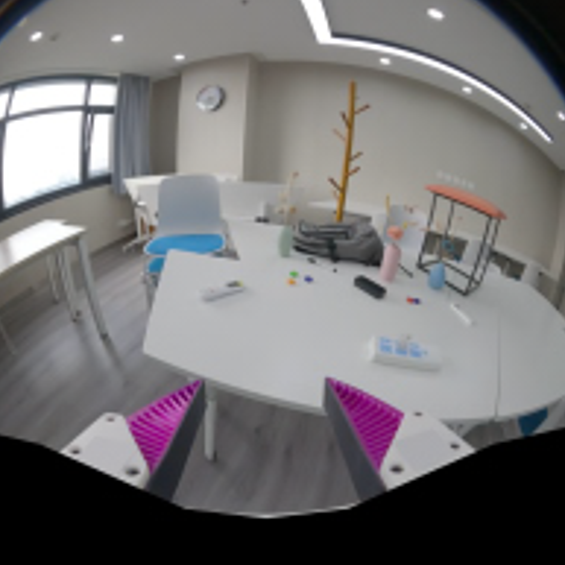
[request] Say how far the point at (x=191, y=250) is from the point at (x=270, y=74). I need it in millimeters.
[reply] About 2822 mm.
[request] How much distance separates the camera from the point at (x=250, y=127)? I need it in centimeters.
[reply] About 273.5 cm.
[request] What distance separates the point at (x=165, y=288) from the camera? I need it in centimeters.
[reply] About 83.6 cm.
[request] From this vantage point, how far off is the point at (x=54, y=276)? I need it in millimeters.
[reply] About 2137 mm.
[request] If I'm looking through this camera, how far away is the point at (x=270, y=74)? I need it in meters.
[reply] About 2.489 m.
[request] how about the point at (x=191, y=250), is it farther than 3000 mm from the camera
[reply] No.
